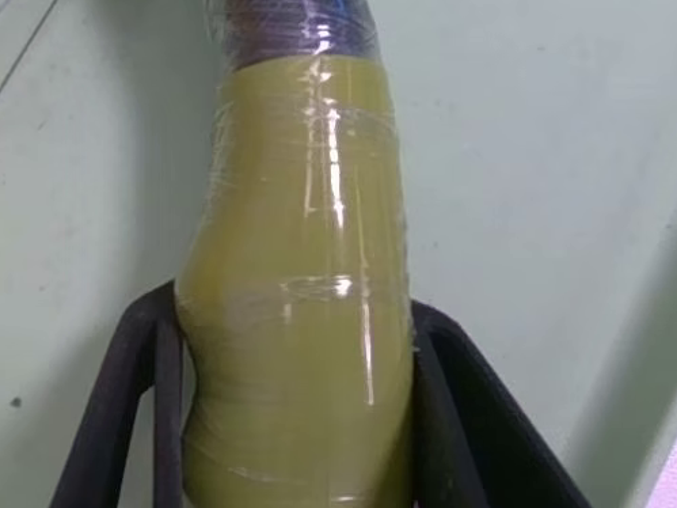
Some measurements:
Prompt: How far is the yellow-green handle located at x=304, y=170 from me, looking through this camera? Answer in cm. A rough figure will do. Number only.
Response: 10

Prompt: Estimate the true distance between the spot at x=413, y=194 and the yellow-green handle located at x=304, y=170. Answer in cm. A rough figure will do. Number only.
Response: 3

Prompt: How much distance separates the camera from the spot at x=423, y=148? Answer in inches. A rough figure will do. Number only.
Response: 5

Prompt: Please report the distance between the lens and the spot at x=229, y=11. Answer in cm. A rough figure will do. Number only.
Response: 11

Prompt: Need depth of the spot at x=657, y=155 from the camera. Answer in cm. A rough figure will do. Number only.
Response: 14

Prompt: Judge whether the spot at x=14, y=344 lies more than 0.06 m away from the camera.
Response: yes

